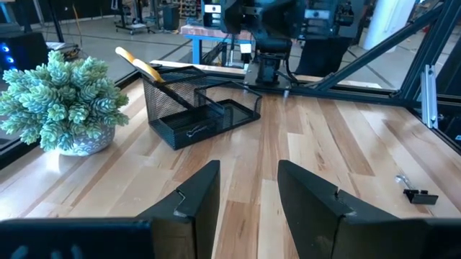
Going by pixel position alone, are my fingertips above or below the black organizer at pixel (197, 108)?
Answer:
The fingertips appear below the black organizer at pixel (197, 108) in the image.
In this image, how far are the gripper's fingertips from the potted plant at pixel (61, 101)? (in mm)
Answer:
289 mm, roughly.
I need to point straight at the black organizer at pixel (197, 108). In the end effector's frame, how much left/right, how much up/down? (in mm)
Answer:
The alignment correction needed for the black organizer at pixel (197, 108) in the gripper's frame is 79 mm to the left and 59 mm down.
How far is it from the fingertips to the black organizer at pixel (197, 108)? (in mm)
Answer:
The black organizer at pixel (197, 108) is 364 mm away.
